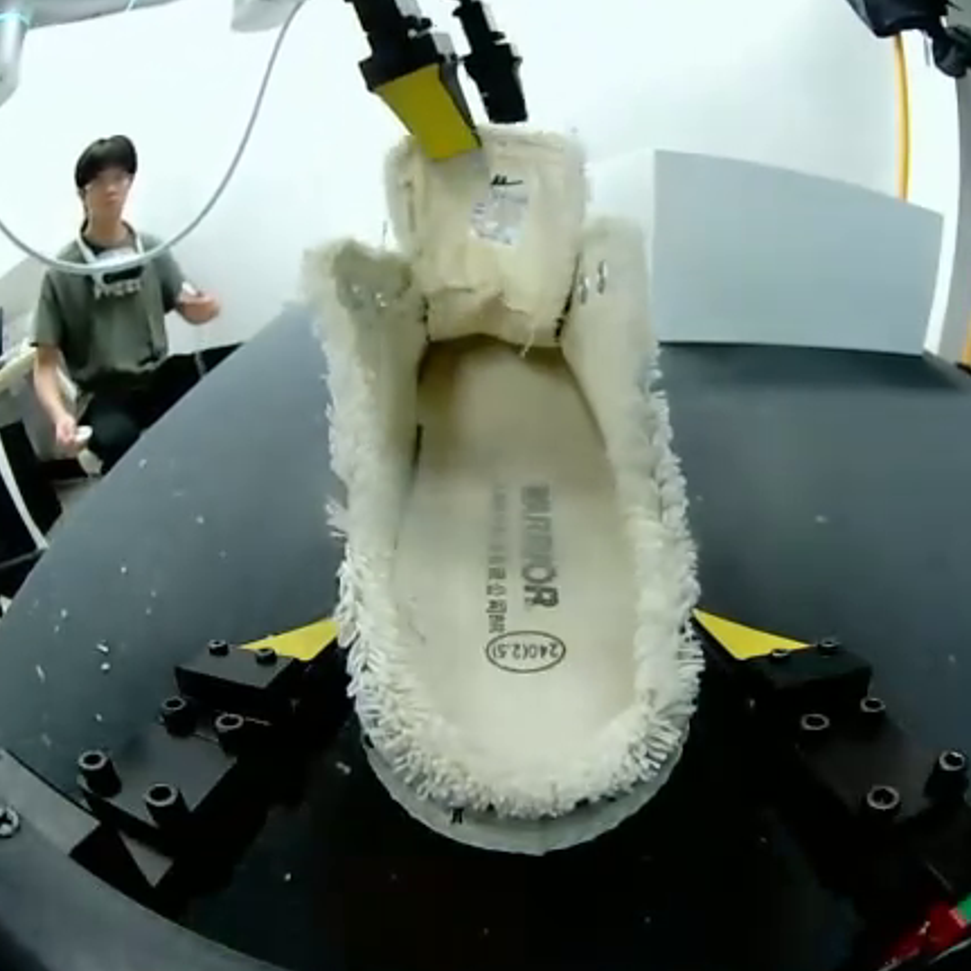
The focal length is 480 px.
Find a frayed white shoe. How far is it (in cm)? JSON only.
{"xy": [517, 573], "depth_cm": 11.6}
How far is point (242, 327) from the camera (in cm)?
138.1
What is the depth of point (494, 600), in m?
0.110
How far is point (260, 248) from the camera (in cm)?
125.5
